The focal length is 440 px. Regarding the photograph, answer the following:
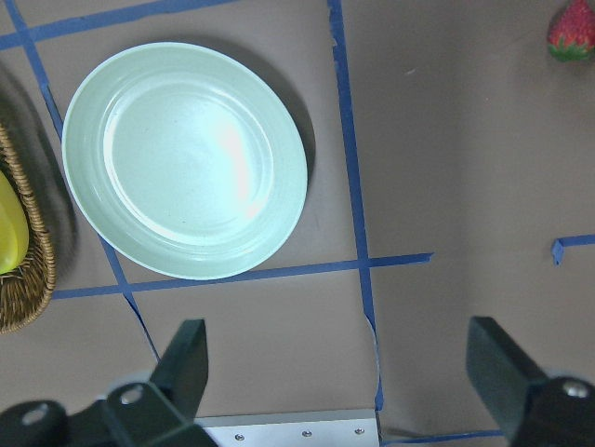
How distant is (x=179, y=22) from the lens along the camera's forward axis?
320 mm

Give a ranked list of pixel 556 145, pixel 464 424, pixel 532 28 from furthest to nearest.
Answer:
pixel 464 424 → pixel 556 145 → pixel 532 28

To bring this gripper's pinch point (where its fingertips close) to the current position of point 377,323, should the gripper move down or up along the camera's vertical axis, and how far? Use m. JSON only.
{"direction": "down", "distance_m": 0.062}

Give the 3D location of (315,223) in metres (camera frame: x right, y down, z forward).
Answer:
(0.010, 0.001, 0.387)

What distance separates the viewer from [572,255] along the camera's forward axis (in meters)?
0.38

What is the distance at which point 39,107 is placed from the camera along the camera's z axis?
0.36 m

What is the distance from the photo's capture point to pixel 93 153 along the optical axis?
0.36m

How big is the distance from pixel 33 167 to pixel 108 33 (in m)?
0.14

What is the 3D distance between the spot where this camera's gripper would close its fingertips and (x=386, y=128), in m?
0.22

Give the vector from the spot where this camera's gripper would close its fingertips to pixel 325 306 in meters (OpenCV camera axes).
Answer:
(0.009, 0.044, 0.268)

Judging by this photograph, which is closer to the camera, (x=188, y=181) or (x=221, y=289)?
(x=188, y=181)

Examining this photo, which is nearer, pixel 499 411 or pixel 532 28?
pixel 499 411

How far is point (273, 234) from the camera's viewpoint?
0.37 metres

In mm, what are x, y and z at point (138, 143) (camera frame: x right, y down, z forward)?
(-136, -65, 357)

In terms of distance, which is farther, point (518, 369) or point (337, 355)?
point (337, 355)

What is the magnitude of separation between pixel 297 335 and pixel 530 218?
0.24m

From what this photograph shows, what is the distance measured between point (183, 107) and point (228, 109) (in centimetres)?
3.6

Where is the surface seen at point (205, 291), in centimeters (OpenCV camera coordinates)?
(-9.7, 6.9, 42.9)

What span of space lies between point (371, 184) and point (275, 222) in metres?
0.09

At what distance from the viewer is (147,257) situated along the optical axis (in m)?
0.39

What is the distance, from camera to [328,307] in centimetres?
42.7

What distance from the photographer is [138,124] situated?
1.146 ft

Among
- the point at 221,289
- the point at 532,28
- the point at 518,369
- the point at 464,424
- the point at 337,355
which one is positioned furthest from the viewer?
the point at 464,424

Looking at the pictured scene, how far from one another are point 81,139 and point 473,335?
0.33 meters

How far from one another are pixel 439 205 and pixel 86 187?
0.30 meters

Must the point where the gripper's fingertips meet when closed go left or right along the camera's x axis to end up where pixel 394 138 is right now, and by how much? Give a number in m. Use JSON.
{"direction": "right", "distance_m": 0.061}

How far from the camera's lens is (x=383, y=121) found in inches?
13.49
